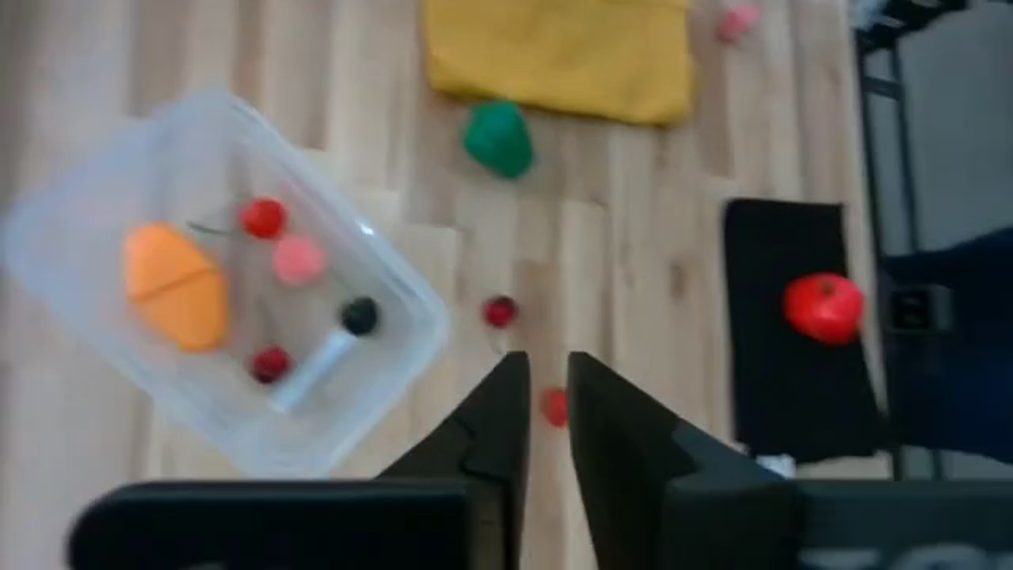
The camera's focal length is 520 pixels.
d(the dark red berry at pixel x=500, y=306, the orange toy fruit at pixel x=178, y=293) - 0.194 m
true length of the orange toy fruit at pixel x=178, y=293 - 0.069 m
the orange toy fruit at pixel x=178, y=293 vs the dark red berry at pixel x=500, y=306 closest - the orange toy fruit
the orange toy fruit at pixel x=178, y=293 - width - 0.045 m
